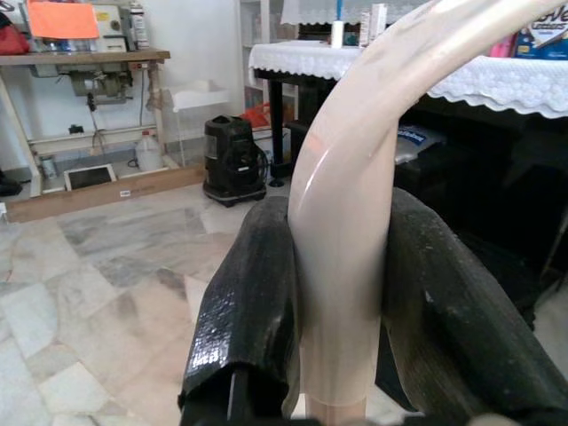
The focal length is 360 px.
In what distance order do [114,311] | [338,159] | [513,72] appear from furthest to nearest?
[114,311]
[513,72]
[338,159]

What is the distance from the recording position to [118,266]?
4.381 ft

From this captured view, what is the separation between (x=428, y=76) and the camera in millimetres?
60

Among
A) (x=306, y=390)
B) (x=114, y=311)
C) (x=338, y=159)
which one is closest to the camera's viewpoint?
(x=338, y=159)

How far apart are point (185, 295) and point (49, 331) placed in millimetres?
402

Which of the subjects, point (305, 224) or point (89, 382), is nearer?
point (305, 224)

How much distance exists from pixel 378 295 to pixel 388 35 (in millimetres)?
53

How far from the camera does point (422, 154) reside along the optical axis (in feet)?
3.583

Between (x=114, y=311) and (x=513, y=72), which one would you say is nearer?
(x=513, y=72)

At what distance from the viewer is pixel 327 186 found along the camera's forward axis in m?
0.064

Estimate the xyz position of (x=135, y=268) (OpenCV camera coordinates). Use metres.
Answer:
(-0.556, 0.233, 1.329)

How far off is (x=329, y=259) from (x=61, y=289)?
141.6 centimetres

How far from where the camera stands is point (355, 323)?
80 millimetres

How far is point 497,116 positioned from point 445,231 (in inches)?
40.10

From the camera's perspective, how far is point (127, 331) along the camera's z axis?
41.73 inches

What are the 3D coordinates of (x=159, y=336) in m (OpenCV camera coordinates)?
(-0.366, 0.383, 1.043)

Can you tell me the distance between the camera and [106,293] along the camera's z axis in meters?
1.208

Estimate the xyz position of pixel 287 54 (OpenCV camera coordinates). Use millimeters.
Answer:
(16, -624, 1469)

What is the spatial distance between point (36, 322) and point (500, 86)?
146.4cm

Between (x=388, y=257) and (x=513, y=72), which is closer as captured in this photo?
(x=388, y=257)

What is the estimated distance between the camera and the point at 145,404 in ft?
2.835

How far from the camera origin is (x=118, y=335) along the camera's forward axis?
3.434 ft

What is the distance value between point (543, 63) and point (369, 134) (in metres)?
0.985
